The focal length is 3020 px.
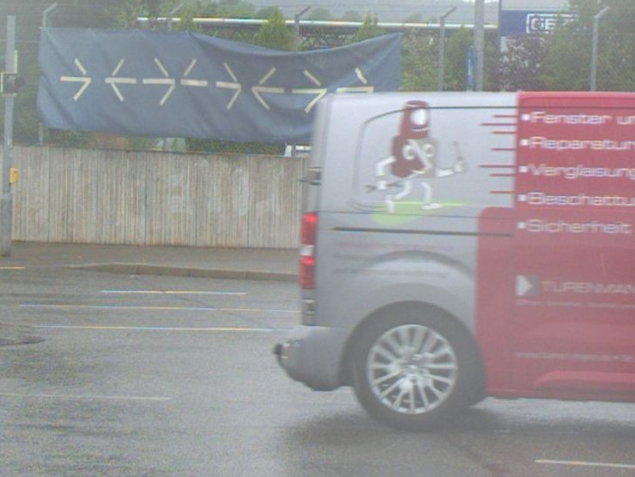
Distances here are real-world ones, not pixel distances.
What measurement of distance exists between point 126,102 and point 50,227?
7.68ft

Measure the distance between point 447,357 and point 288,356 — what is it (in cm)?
86

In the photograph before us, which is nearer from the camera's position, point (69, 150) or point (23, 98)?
point (69, 150)

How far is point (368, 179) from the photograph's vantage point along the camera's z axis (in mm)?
16248

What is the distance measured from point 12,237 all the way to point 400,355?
29.8m

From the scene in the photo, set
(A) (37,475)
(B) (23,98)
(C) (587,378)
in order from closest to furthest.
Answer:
(A) (37,475) → (C) (587,378) → (B) (23,98)

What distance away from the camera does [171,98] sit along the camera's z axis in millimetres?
43843

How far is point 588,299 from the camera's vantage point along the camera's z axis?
16.0 meters

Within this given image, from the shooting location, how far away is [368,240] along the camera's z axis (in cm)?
1620

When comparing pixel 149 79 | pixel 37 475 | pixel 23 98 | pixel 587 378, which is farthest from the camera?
pixel 23 98

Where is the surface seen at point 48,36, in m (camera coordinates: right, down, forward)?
(-4.33, -3.22, 48.60)

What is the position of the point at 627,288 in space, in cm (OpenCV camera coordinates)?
(163, 26, 1595)

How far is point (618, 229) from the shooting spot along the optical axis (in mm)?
15957

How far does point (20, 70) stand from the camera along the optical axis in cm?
5029

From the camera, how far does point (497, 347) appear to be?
1607cm

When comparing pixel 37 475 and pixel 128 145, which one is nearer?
pixel 37 475

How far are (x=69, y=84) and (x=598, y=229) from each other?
1169 inches

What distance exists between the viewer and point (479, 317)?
16111 mm

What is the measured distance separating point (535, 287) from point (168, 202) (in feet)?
91.4

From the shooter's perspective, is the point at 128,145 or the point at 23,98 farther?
the point at 23,98

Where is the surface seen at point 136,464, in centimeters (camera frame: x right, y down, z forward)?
(-86, 106, 1428)

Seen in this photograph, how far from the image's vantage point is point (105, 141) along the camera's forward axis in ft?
162

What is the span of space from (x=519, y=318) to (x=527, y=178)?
2.41 ft
